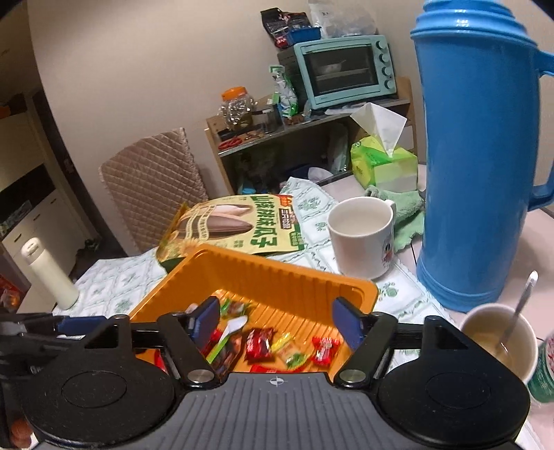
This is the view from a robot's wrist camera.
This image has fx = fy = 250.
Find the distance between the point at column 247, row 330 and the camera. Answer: 312 millimetres
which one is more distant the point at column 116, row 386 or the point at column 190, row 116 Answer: the point at column 190, row 116
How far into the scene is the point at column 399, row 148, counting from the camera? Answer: 424 millimetres
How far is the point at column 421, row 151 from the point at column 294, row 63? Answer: 711 millimetres
